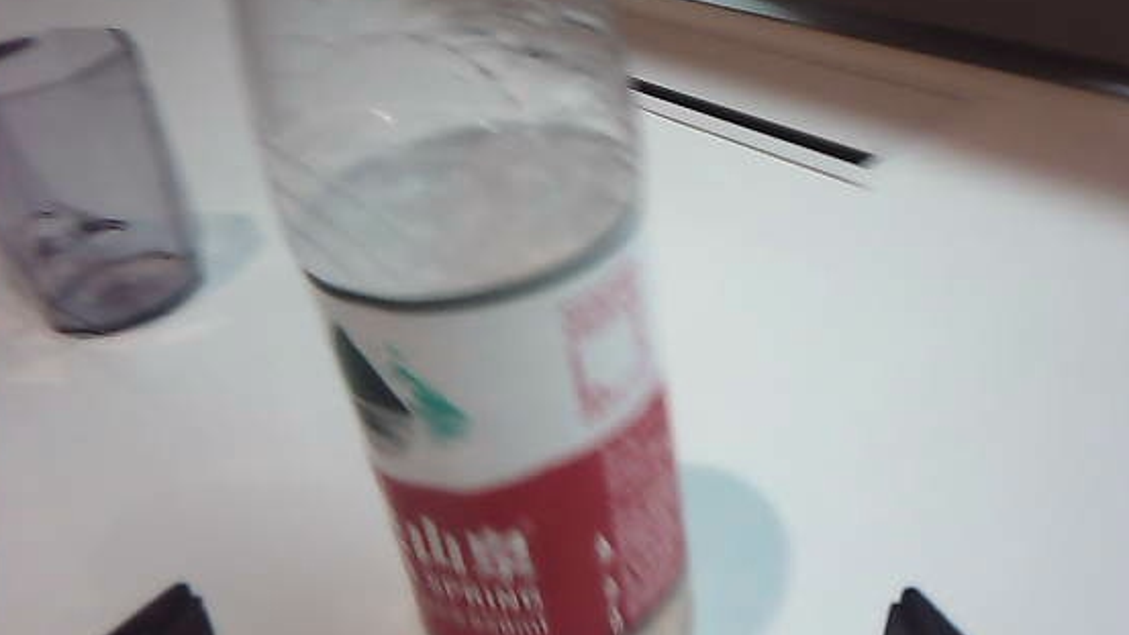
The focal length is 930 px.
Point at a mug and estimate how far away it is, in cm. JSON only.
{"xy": [88, 182], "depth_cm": 34.5}
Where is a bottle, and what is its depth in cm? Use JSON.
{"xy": [484, 327], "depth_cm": 14.7}
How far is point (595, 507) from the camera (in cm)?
17.5
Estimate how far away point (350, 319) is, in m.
0.150
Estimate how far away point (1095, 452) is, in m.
0.276
